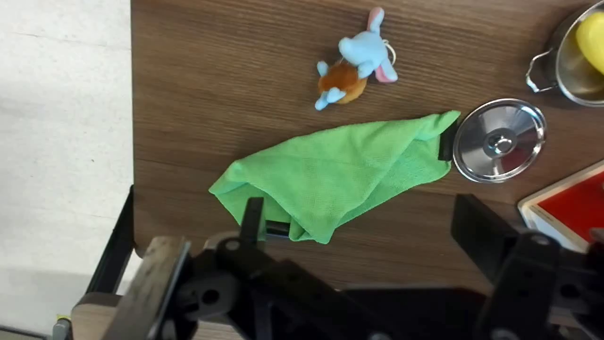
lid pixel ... (500, 142)
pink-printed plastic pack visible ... no
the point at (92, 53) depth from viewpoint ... 1104 millimetres
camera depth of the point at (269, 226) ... 436 millimetres
